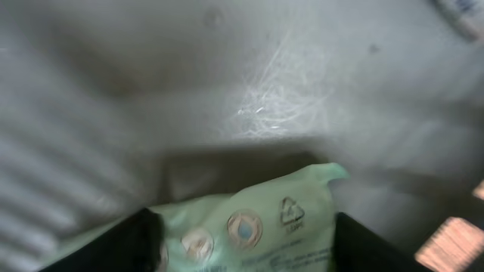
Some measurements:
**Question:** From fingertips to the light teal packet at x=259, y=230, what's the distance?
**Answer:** 22 mm

